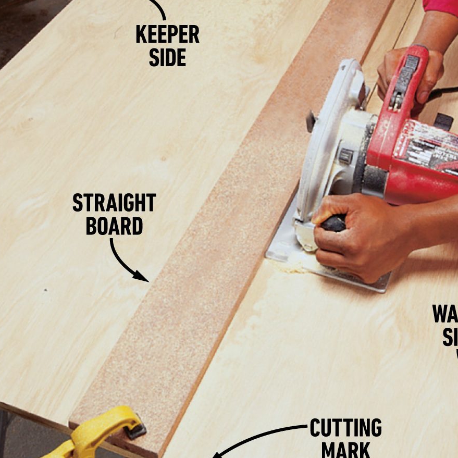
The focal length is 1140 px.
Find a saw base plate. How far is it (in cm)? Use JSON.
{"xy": [308, 260], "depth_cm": 135.8}
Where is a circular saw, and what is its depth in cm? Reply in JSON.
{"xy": [371, 159], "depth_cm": 128.9}
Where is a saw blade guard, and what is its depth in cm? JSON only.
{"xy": [327, 145], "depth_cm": 127.8}
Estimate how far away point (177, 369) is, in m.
1.247
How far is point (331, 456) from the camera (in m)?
1.199
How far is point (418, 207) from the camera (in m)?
1.298
